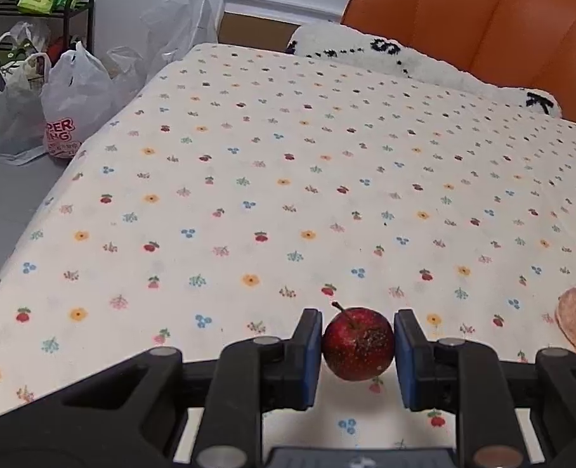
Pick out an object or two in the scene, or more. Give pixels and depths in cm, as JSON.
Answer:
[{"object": "orange chair", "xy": [480, 33], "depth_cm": 76.1}, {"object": "white cushion", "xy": [429, 65], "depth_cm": 72.3}, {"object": "white plastic bag", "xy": [74, 103], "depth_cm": 128.0}]

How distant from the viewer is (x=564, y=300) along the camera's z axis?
0.24 m

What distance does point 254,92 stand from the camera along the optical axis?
0.39m

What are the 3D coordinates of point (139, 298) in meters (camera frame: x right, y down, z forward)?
(-0.066, 0.029, 0.202)

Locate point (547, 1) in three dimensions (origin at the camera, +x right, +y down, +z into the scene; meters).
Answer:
(0.454, -0.420, 0.680)

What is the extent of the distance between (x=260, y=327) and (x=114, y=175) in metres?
0.13

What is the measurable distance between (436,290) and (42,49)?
5.521ft

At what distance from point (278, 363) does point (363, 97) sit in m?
0.36

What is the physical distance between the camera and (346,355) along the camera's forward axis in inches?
5.44

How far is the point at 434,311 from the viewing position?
0.23 m

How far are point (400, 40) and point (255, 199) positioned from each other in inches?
25.48

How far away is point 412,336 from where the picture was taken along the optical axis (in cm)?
12.0

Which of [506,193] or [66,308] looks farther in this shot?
[506,193]

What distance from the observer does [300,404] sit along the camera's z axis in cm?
10.3

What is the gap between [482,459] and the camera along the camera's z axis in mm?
59

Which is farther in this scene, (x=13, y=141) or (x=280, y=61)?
(x=13, y=141)

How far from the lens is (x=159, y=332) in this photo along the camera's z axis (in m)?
0.19

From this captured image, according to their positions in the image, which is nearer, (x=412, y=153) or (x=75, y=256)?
(x=75, y=256)
